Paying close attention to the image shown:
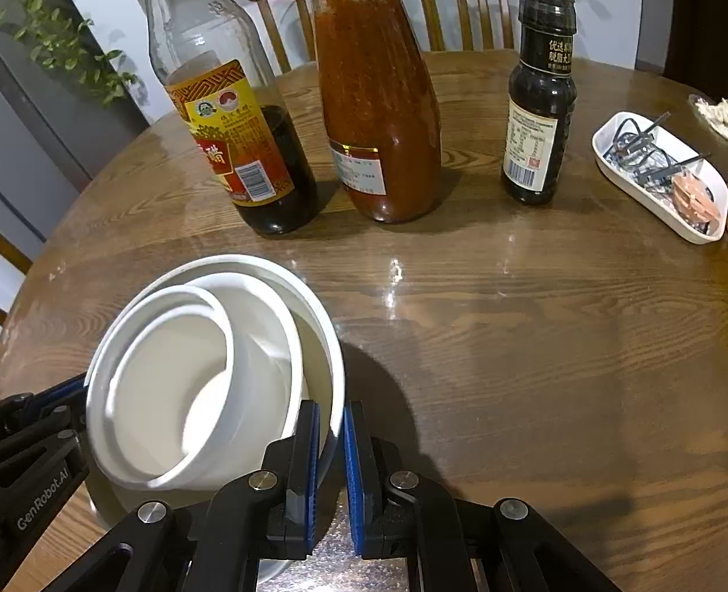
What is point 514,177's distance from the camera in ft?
0.774

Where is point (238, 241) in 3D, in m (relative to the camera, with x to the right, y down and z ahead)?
(-0.101, -0.045, 0.277)

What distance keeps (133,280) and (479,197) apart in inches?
12.07

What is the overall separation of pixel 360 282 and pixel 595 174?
23.4 cm

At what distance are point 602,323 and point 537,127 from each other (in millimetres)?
128

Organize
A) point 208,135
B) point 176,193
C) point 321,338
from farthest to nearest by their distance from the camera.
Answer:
point 176,193
point 208,135
point 321,338

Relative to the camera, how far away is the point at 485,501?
0.497 feet

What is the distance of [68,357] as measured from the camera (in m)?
0.246

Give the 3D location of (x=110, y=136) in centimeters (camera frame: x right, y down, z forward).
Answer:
(-90.5, -61.1, 97.3)

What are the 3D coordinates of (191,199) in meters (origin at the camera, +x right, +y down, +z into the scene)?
(-0.173, -0.101, 0.326)

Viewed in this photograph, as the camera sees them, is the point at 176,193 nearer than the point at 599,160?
No

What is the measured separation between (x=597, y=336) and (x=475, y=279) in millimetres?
88

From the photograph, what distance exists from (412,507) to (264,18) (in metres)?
1.225

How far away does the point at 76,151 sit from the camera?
0.830 m

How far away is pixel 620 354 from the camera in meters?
0.177

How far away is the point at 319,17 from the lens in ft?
0.468

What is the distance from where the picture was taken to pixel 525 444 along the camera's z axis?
0.163 meters

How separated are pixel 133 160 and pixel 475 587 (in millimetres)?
584

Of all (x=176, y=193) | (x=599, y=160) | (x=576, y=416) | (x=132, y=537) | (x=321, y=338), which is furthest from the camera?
(x=176, y=193)

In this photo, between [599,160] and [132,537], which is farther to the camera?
[599,160]

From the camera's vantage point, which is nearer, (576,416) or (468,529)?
(468,529)

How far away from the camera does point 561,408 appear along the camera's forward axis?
6.66 inches

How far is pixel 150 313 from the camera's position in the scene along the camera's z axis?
0.473 feet
